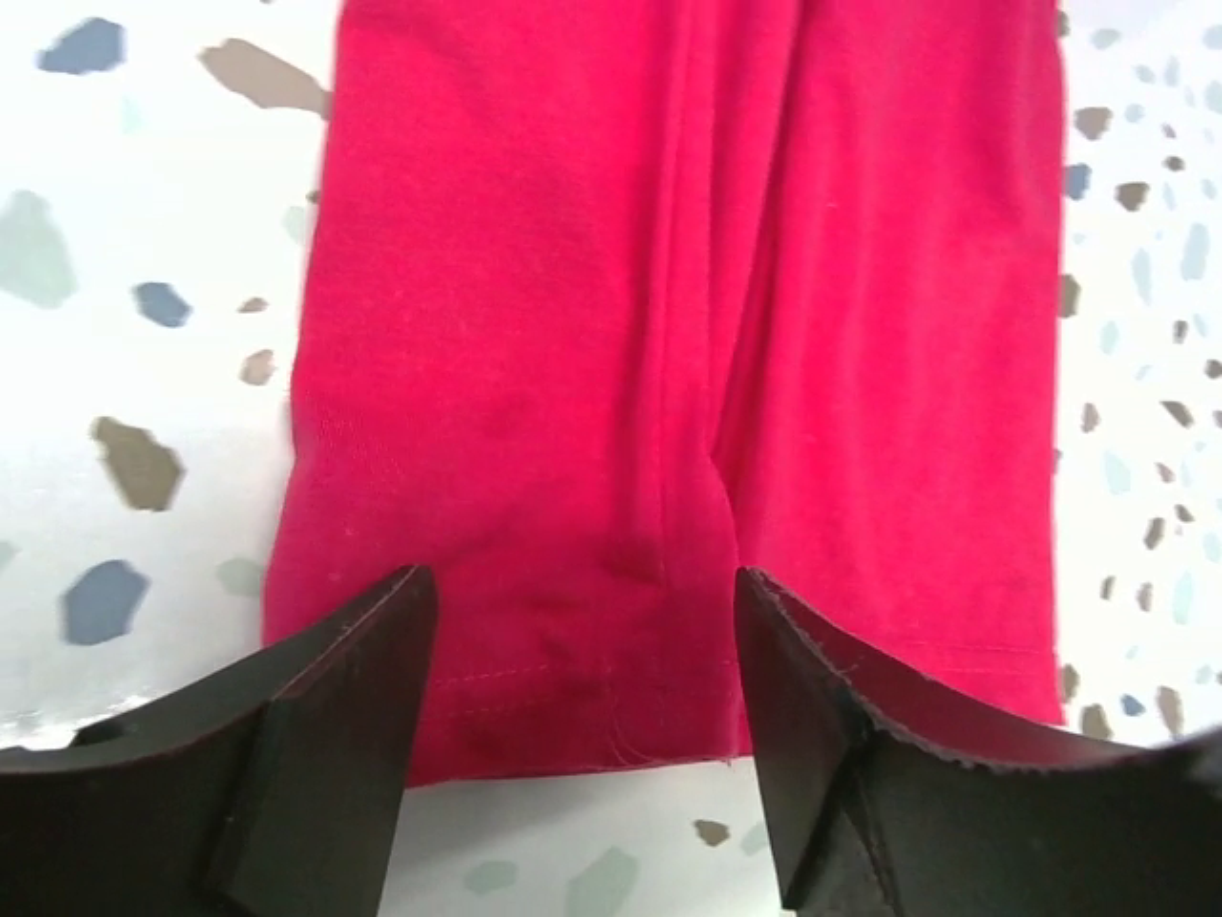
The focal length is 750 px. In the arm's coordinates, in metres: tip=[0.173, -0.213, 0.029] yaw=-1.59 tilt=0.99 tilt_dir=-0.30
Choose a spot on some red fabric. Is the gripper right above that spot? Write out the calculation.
Red fabric: at (680, 291)
Going straight down, the gripper lands at: (550, 581)
Gap right in the picture ≈ 0.031 m
Gap up in the picture ≈ 0.070 m
Picture right, in the arm's axes = (cos(yaw), sin(yaw)) = (cos(-1.59), sin(-1.59)) = (-0.019, -1.000)
Picture up, in the arm's axes = (-sin(yaw), cos(yaw)) = (1.000, -0.019)
Move = gap right × picture right + gap up × picture up = 0.031 × (-0.019, -1.000) + 0.070 × (1.000, -0.019) = (0.069, -0.032) m
Target = tip + move = (0.173, -0.213) + (0.069, -0.032) = (0.242, -0.245) m
Distance to move = √(0.069² + (-0.032)²) = 0.076 m
Lined up (within 0.02 m)? 0.076 ≥ 0.02, so no
